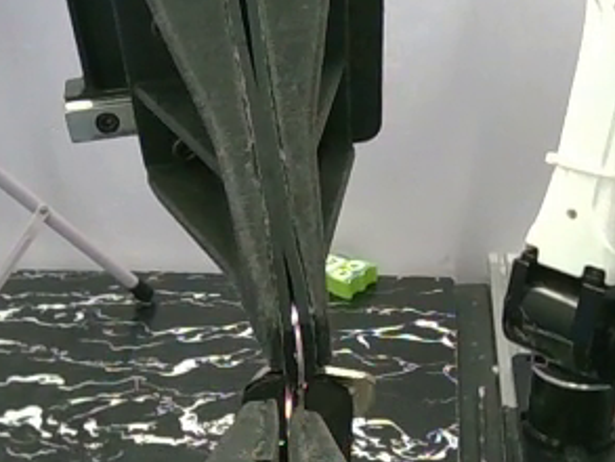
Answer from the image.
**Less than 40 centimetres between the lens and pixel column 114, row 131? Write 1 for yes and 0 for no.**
1

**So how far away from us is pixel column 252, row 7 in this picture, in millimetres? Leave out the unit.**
153

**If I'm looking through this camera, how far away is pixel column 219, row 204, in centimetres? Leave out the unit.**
18.6

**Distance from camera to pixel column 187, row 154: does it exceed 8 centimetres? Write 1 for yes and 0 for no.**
1

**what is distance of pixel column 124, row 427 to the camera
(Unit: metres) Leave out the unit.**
0.633

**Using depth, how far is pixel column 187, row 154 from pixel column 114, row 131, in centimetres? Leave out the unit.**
2.2

